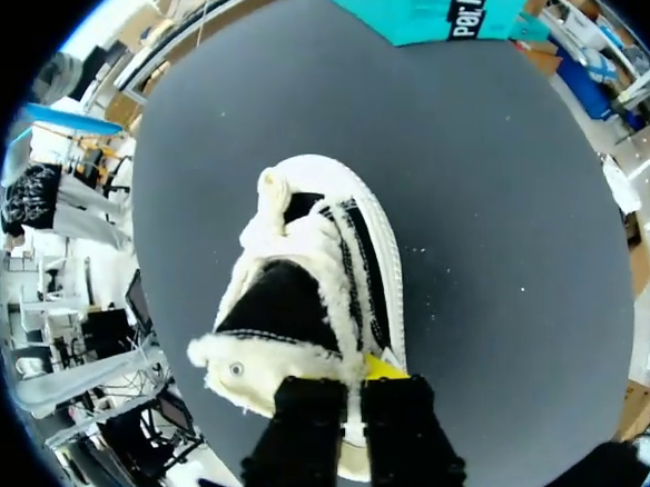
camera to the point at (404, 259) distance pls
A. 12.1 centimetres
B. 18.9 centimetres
B.
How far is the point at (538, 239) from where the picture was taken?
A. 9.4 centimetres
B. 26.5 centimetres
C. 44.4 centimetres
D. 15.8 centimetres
D.
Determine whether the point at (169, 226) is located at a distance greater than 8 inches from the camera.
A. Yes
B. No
A.
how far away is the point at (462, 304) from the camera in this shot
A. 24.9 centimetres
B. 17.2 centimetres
B.
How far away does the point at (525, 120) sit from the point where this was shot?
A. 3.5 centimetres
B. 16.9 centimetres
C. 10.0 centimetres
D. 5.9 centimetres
B.
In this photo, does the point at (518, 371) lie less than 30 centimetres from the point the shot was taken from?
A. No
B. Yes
B.
